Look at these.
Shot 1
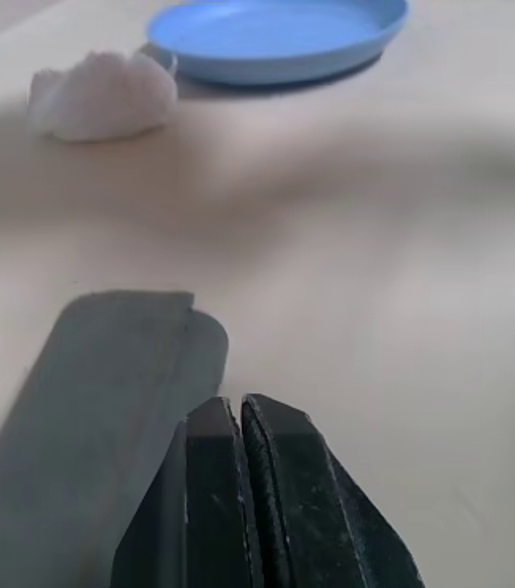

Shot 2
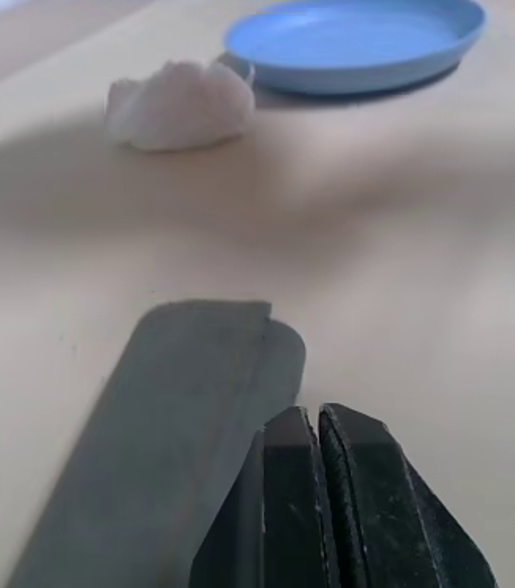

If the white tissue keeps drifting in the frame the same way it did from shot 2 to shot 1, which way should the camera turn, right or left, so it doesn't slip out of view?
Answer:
left
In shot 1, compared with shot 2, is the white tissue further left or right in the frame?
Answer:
left
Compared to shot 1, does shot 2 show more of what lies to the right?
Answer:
no
